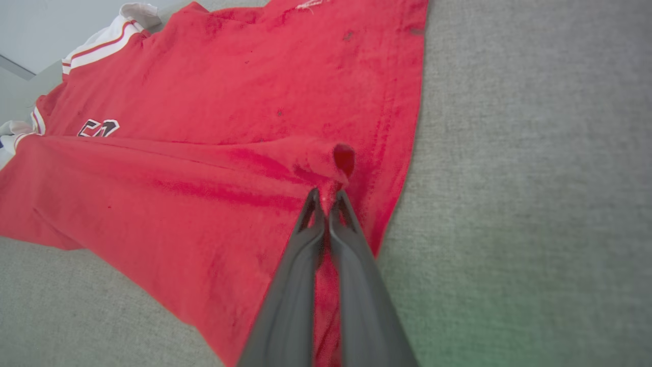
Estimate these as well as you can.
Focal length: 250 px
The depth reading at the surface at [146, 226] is 0.143 meters.
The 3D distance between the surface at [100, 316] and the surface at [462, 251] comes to 0.198 meters.
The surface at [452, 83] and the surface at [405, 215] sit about 0.068 meters from each other.
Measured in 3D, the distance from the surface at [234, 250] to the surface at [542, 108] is 0.149 meters.
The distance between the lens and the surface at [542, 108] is 0.100 meters.
